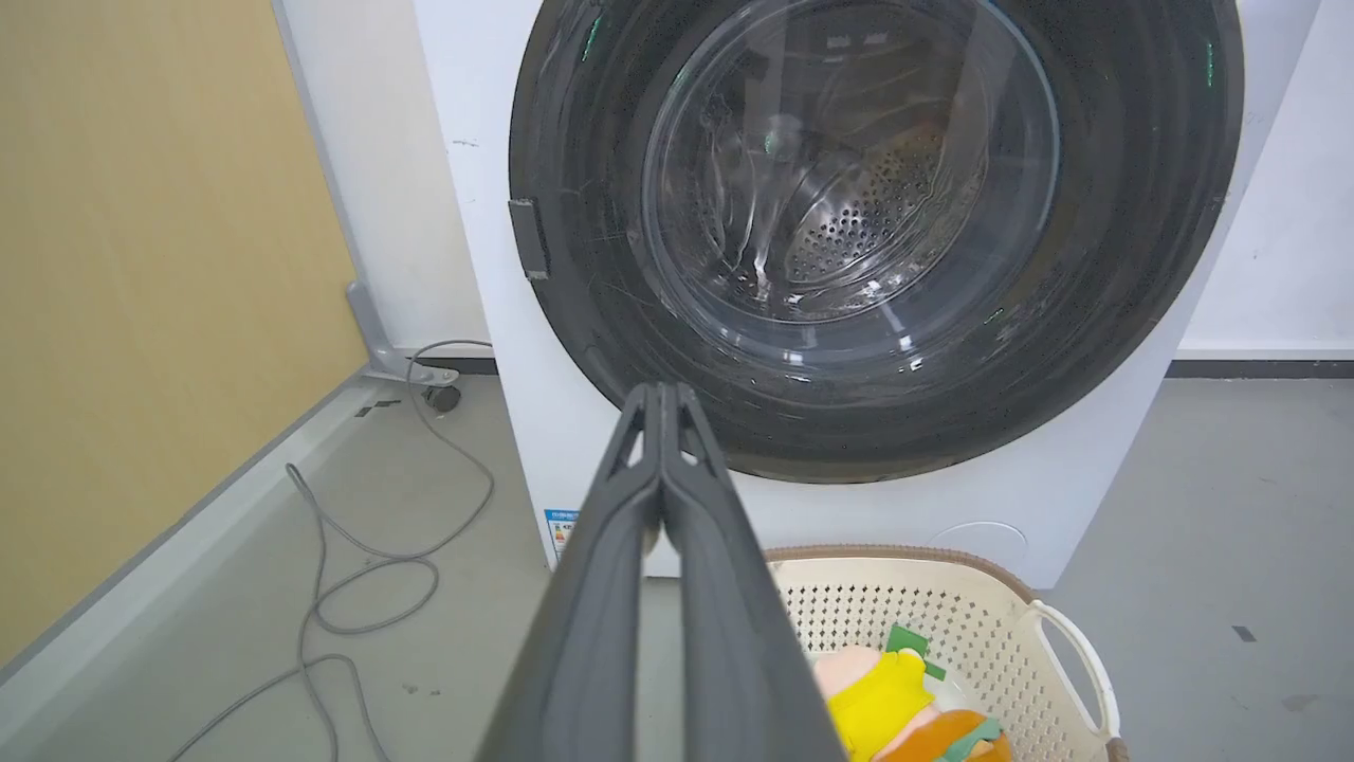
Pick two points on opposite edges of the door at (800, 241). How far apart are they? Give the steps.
Actual span ~ 48.5 cm
Edge pixels: (516, 241), (1206, 241)
Apparent span = 1206 - 516 = 690 px
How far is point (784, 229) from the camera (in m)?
0.458
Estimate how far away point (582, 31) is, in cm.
32.6
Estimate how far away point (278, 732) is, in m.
0.533
